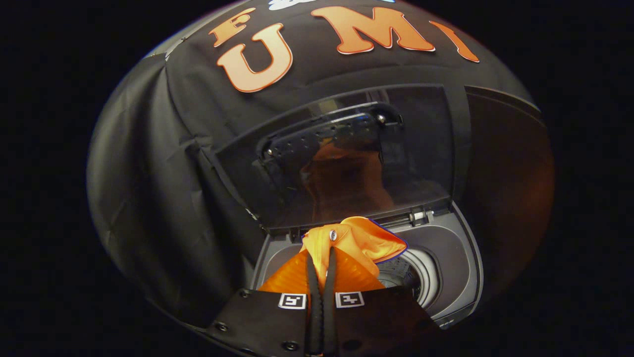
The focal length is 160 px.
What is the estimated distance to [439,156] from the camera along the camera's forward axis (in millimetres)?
186

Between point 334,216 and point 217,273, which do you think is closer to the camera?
point 334,216

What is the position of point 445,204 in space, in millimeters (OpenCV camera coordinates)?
(215, 38, 219)

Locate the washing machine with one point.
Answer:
(461,267)

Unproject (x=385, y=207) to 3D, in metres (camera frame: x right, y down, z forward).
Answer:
(0.104, 0.041, 0.248)

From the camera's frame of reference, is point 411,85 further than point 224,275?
No

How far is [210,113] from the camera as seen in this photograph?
52.8cm

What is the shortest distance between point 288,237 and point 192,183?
547mm

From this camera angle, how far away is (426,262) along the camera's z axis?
0.211 meters

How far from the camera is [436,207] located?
8.81 inches

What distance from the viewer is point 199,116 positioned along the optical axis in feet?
1.646

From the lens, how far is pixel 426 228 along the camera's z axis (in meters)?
0.216

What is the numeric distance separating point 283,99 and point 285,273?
590 mm

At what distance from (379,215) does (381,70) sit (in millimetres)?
497

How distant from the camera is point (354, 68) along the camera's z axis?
376 millimetres

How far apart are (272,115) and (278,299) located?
2.089ft

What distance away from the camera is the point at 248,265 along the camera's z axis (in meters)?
0.763

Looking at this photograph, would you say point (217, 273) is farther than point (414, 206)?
Yes
